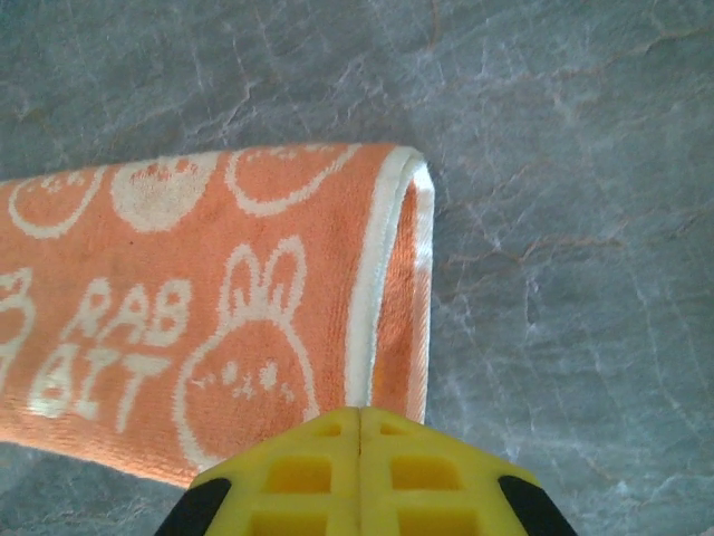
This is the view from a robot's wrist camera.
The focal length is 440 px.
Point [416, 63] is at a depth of 155 mm.
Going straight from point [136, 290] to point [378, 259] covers 91 mm.
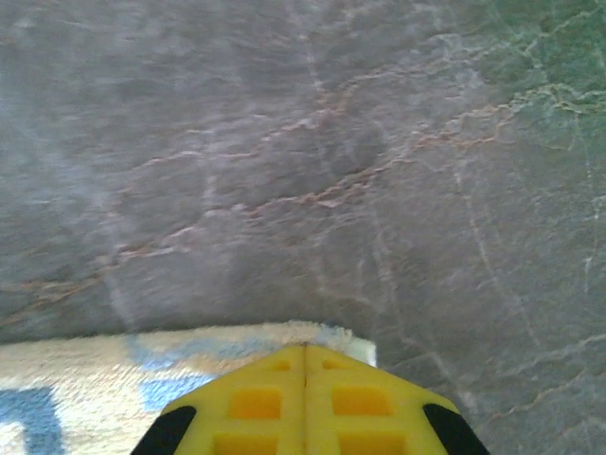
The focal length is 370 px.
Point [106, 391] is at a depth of 99 mm.
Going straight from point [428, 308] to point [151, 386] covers 76 mm.
